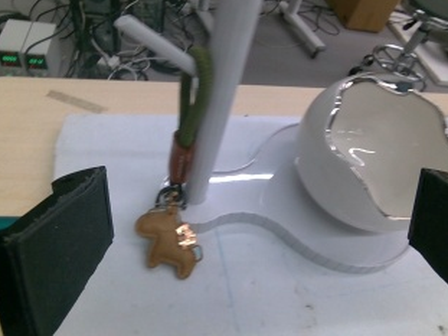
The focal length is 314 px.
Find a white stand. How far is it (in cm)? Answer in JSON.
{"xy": [226, 91], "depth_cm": 17.4}
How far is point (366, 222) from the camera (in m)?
0.239
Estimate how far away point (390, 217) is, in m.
0.226
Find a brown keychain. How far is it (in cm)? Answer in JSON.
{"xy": [169, 240], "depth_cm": 23.9}
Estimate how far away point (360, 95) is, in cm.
26.0
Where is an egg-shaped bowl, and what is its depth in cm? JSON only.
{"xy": [373, 159], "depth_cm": 31.0}
